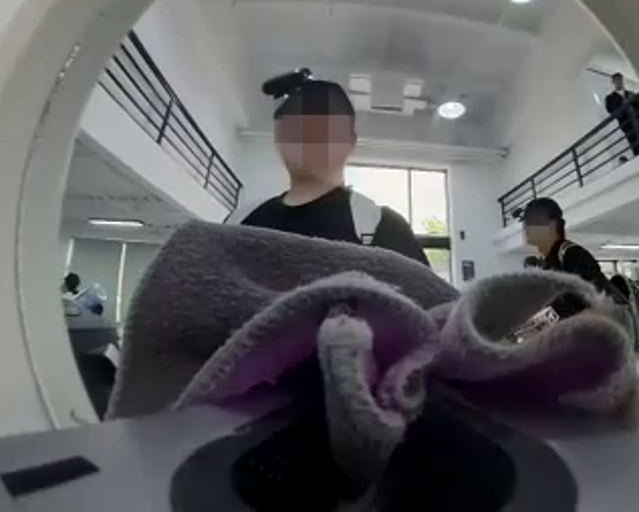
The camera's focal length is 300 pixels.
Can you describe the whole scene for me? A crumpled grey cloth with a purple side fills the foreground, seen through a wide, rounded view. Behind it, a person in a black top and cap faces the camera, with others in dark clothes to the right and up on a balcony. The room is bright and white, with a high ceiling, railings on an upper level and a large window at the back.
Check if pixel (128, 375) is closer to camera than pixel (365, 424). Nope
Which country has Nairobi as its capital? Kenya
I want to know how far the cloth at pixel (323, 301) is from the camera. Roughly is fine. I'd say 3 inches.
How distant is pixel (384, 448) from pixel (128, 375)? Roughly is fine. Somewhere around 3 inches.
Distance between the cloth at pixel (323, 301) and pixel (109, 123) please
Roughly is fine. Around 142 inches.
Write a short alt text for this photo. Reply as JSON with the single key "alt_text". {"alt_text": "Fisheye view of a crumpled fabric up close, with people in dark clothing in a bright two-level room behind it."}
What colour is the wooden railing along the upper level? It's black, and it looks like metal, not wood.
